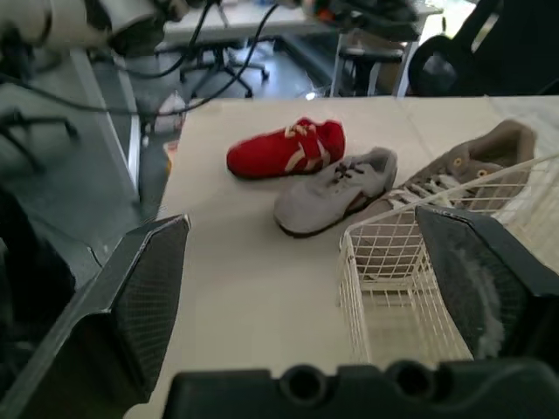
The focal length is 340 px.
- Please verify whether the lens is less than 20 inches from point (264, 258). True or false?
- true
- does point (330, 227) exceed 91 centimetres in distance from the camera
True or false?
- false
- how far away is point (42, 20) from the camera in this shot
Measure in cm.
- It's 28.9 centimetres away.
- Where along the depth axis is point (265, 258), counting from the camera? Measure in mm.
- Around 386 millimetres.
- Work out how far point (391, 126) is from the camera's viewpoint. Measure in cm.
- It's roughly 59.0 centimetres from the lens.
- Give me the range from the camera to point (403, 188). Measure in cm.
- The depth is 38.1 centimetres.
